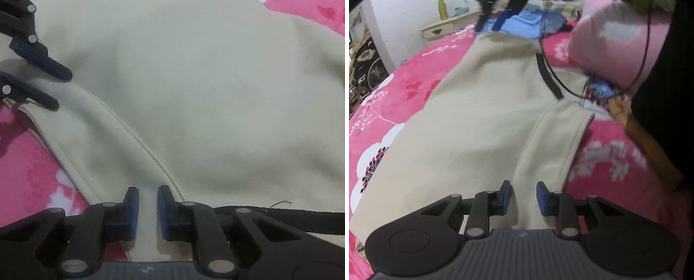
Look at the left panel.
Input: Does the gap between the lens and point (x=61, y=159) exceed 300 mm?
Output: No.
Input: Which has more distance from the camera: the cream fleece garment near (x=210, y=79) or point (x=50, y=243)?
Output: cream fleece garment near (x=210, y=79)
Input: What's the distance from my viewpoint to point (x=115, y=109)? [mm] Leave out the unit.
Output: 179
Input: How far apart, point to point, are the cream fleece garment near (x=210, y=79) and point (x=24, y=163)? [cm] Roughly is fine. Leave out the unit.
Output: 16
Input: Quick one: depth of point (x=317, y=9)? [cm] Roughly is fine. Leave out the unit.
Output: 34
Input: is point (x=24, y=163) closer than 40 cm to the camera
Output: Yes.
